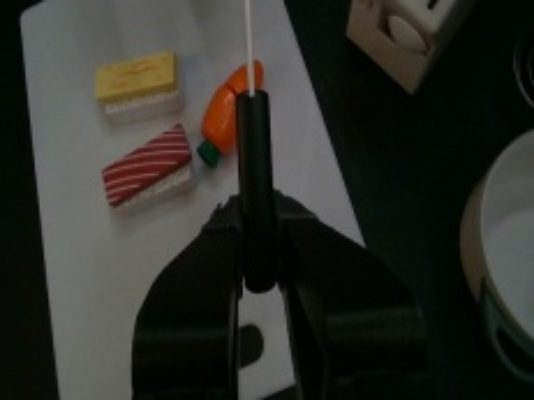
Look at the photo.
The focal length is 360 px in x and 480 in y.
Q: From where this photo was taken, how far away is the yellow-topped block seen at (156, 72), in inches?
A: 13.6 inches
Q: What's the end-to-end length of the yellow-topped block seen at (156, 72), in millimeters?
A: 82 millimeters
